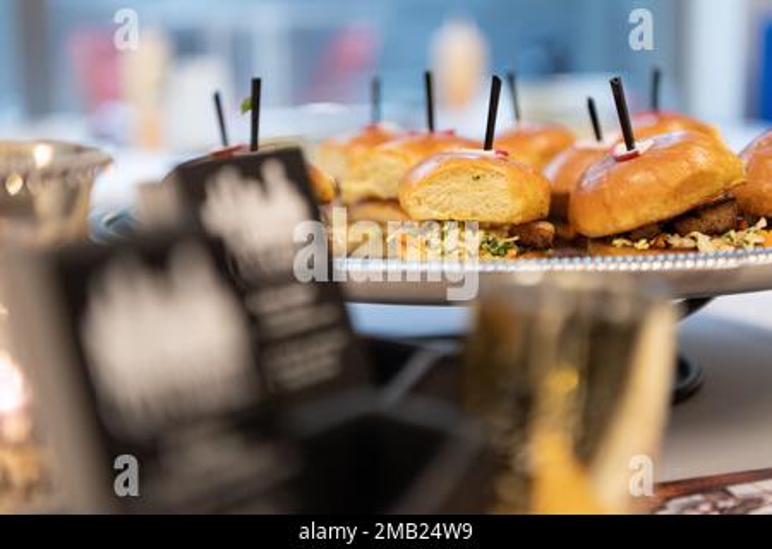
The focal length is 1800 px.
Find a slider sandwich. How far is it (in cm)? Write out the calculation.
Location: (663, 196)
Edge pixels: (575, 189), (762, 227)
Size in pixels = sqrt((762 - 575)^2 + (227 - 189)^2) = 191 px
Real size: about 8.9 cm
Depth = focal length * real size / size in pixels = 1800 * 8.9 / 191 = 83.9 cm
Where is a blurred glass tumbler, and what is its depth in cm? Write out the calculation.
Location: (572, 390)
Edge pixels: (566, 275), (577, 512)
Size in pixels = sqrt((577 - 566)^2 + (512 - 275)^2) = 237 px
Real size: about 7.0 cm
Depth = focal length * real size / size in pixels = 1800 * 7.0 / 237 = 53.2 cm
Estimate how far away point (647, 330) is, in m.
0.524
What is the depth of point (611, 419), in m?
0.529
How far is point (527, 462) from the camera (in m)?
0.533
